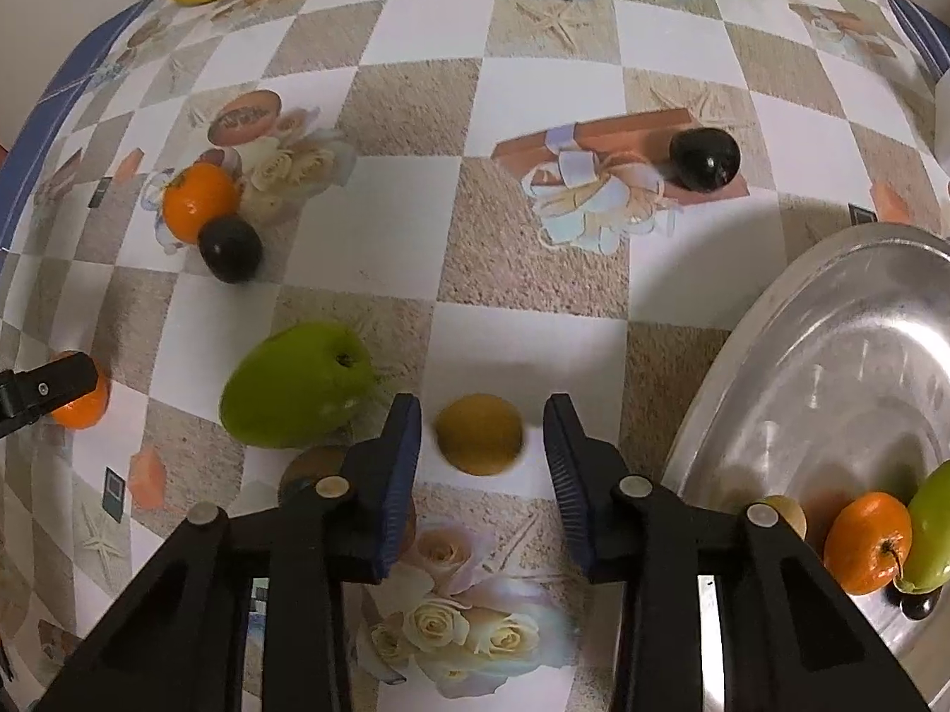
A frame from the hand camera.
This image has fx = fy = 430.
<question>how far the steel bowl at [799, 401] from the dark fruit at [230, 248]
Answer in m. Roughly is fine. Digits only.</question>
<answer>0.22</answer>
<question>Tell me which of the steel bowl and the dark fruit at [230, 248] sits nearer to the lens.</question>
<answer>steel bowl</answer>
